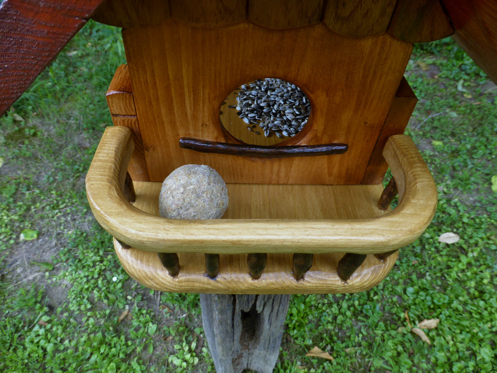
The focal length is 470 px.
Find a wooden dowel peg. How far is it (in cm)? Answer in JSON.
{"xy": [388, 195], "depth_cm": 44.1}
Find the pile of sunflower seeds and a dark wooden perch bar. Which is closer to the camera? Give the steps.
Pile of sunflower seeds: pixel (273, 107), depth: about 56.8 cm
Dark wooden perch bar: pixel (260, 149), depth: about 43.4 cm
Compare the depths: 43.4 < 56.8
Closer: dark wooden perch bar
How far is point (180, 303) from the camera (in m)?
0.709
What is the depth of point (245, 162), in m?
0.457
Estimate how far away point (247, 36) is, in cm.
36.5
